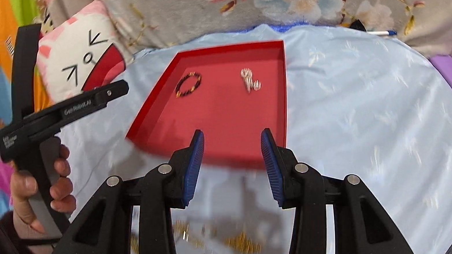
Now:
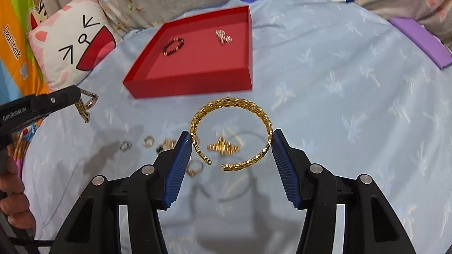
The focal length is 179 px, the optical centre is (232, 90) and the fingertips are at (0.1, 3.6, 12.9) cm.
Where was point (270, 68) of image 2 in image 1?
[307, 139]
